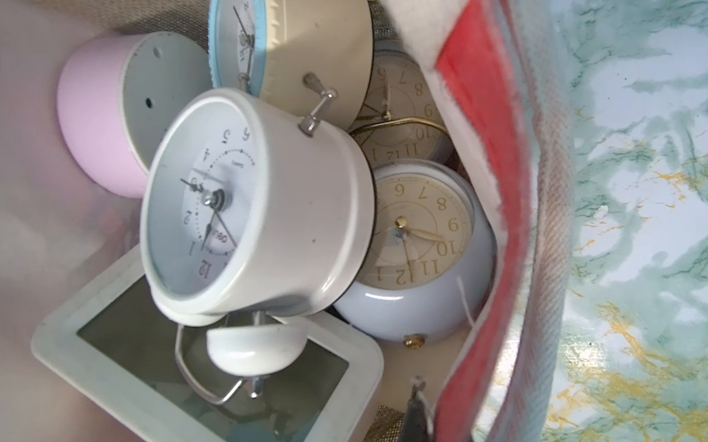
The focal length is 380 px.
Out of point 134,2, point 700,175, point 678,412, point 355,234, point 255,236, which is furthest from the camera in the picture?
point 678,412

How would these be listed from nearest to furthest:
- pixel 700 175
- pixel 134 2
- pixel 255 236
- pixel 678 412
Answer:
pixel 255 236, pixel 134 2, pixel 700 175, pixel 678 412

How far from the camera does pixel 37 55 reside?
198 mm

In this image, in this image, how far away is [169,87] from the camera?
0.217 metres

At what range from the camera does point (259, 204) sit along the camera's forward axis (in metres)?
0.124

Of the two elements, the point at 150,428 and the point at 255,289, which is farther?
the point at 150,428

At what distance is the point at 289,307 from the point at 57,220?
0.133 meters

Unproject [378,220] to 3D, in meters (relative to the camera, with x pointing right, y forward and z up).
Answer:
(0.013, 0.179, 0.000)

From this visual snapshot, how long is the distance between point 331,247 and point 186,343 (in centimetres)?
8.1

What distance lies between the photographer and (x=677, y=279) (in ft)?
0.781

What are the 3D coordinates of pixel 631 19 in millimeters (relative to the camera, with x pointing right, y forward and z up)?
(190, 233, 130)

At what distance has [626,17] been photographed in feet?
0.766

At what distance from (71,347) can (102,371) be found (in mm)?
19

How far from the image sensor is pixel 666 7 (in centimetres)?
22.4

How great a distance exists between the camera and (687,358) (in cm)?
24.1

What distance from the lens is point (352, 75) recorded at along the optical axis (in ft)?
0.584

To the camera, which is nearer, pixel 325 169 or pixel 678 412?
pixel 325 169

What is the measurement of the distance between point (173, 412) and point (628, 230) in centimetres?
28.3

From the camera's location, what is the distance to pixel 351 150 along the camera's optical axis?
0.155m

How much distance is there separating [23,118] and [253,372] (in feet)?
0.505

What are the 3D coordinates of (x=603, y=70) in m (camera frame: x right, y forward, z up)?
(0.175, 0.242, 0.099)

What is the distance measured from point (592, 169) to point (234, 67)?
23.7 centimetres

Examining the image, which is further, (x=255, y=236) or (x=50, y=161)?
(x=50, y=161)
